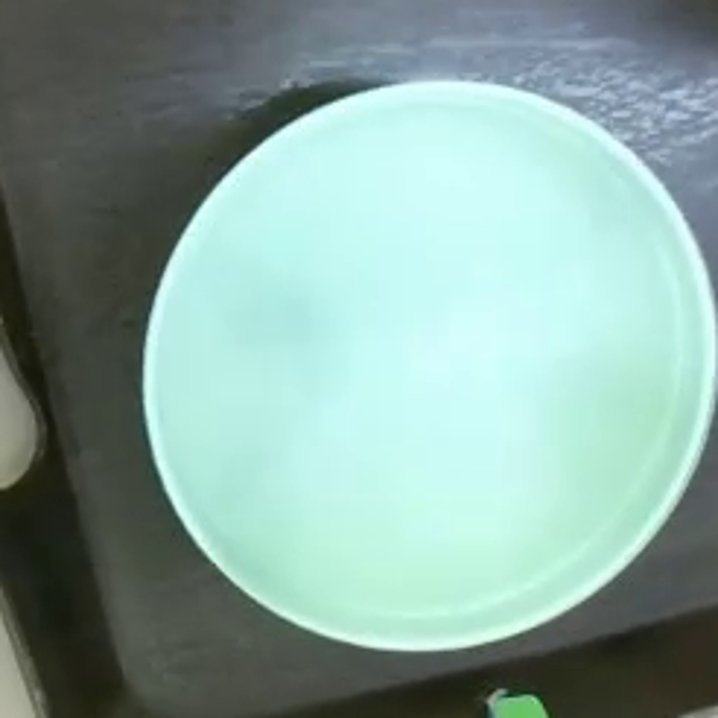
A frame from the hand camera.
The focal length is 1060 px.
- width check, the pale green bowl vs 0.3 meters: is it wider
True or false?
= False.
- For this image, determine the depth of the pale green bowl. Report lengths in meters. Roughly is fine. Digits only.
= 0.25
